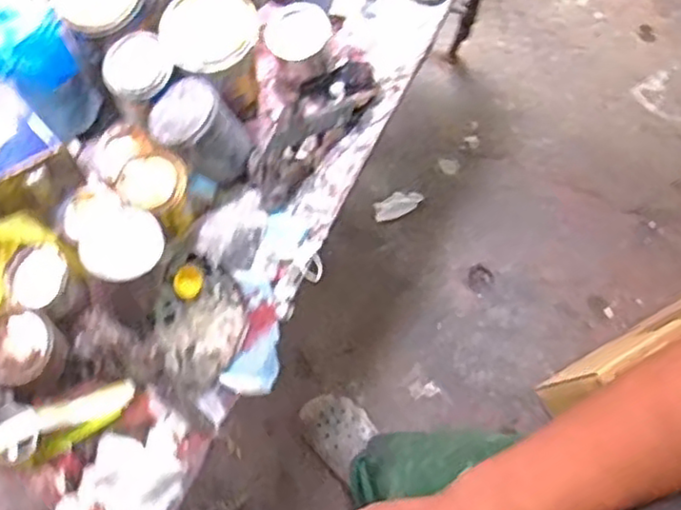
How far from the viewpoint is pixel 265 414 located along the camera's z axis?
140.2cm

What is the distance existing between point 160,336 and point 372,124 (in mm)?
374

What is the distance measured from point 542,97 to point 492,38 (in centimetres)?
19.1

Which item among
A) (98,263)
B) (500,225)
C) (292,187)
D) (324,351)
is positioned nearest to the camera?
(98,263)

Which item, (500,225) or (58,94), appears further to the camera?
(500,225)

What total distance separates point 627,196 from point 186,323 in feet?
4.184

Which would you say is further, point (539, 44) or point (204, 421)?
point (539, 44)

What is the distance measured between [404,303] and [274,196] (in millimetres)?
770

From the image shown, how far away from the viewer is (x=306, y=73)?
33.54 inches

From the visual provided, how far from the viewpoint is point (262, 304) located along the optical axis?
2.499ft

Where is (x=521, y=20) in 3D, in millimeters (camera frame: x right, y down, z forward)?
(447, -594, 1777)

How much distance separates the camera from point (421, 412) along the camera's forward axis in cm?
146.7

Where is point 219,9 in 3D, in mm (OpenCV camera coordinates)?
(-135, -270, 732)

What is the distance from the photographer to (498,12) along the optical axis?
1.777 m

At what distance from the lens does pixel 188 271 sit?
757 mm

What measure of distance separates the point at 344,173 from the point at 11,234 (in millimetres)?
395

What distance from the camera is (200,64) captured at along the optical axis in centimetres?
72.4

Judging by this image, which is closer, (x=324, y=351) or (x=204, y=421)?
(x=204, y=421)

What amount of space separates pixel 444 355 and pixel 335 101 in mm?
781

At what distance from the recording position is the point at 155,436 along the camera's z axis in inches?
28.34

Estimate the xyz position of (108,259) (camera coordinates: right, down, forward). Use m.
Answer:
(-0.224, 0.004, 0.629)

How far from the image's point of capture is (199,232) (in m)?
0.776

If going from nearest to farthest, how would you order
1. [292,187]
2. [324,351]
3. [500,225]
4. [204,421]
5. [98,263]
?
[98,263]
[204,421]
[292,187]
[324,351]
[500,225]
